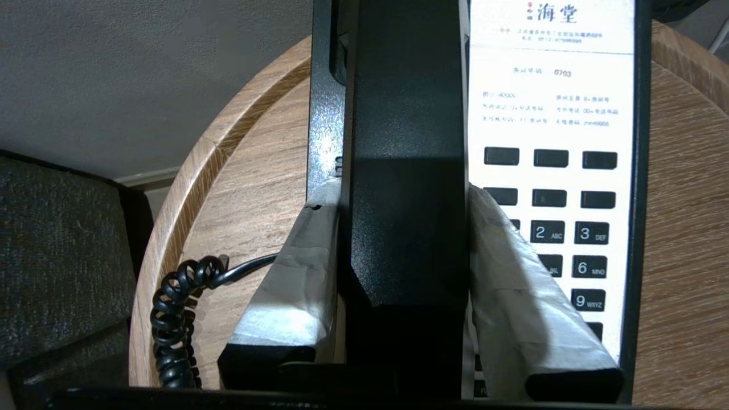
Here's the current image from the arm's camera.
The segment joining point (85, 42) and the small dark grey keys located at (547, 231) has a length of thirty-eight centimetres.
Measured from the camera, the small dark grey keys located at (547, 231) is sixteen centimetres away.
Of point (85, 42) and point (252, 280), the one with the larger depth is point (85, 42).
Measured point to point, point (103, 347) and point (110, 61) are forty-seven centimetres apart.
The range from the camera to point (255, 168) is twenty-one centimetres.
